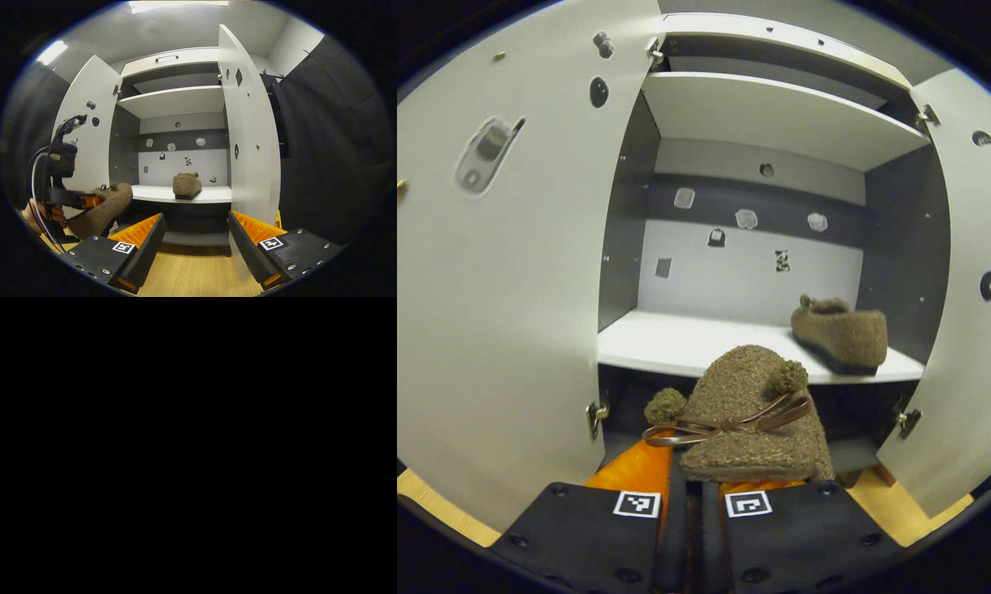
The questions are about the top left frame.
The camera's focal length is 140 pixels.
From where the picture was taken, point (264, 101) is about 158 millimeters away.
The camera sees point (185, 141) at a depth of 756 millimeters.
Point (258, 61) lies at roughly 1293 millimeters from the camera.
When point (298, 169) and point (186, 185) are compared by camera distance, the farther is point (298, 169).
The 3D distance between point (264, 101) and point (187, 69) comes to 494 millimeters.
By my estimate, point (170, 92) is 473 millimeters from the camera.
The z-distance from the camera to point (187, 69) is 496 millimeters.
